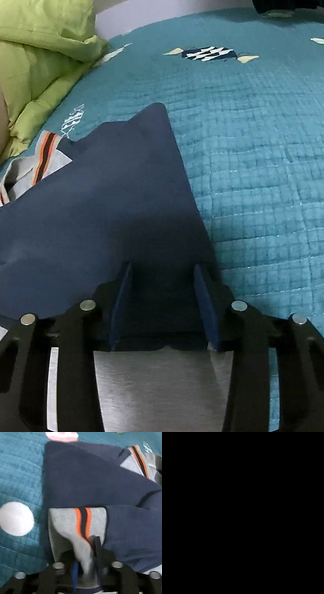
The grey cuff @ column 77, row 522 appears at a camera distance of 11.2 cm.
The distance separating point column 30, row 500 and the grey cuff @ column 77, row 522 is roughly 6.2 cm.
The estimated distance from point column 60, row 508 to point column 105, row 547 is 6.6 cm.
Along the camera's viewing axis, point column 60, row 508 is 14.1 cm out.
